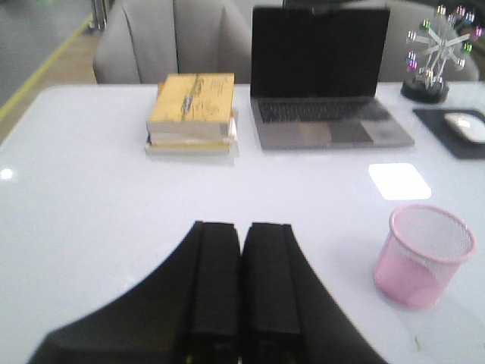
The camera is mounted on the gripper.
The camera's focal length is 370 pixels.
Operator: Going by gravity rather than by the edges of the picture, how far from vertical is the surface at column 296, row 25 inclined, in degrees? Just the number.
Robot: 10
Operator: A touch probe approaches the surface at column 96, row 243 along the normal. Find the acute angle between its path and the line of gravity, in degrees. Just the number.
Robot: 0
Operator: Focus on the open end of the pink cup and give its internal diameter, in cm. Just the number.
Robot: 8
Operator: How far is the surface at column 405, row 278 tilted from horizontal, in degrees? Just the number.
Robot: 87
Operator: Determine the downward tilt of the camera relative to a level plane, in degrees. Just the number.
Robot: 40
